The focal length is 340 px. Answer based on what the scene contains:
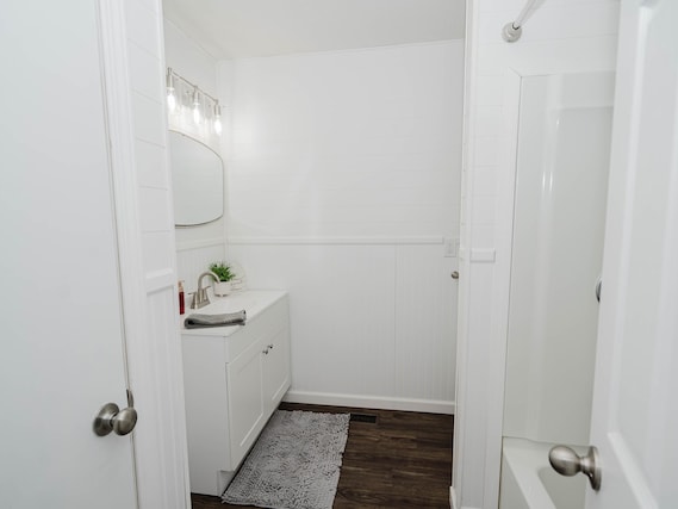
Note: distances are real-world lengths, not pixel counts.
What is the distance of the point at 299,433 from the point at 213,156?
2.00 meters

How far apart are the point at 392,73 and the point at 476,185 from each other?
1.39 m

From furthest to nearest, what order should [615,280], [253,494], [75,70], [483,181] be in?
[253,494] → [483,181] → [75,70] → [615,280]

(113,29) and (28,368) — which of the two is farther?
(113,29)

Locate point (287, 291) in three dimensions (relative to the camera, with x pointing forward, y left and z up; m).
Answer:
(2.65, 0.40, -0.29)

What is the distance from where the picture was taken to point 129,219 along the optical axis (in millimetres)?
801

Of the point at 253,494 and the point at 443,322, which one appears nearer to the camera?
the point at 253,494

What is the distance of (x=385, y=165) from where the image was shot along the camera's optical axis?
246cm

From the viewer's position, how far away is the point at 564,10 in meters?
1.31

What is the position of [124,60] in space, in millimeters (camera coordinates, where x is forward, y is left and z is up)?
(779, 490, 444)

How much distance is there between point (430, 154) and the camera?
2.40 metres

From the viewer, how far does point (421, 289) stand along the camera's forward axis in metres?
2.48

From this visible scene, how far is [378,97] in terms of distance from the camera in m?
2.43

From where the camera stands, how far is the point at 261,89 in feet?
8.35

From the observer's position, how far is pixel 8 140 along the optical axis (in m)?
0.53

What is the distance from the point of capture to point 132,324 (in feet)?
2.72

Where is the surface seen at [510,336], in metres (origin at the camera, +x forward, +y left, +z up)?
(1.48, -0.74, -0.36)

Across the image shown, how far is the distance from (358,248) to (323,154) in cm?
74

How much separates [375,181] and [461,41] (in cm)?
107

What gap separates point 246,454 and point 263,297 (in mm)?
973

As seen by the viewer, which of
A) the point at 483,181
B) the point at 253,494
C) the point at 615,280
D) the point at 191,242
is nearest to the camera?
the point at 615,280

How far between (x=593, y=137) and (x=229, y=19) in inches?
80.3

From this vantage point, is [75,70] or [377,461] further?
[377,461]
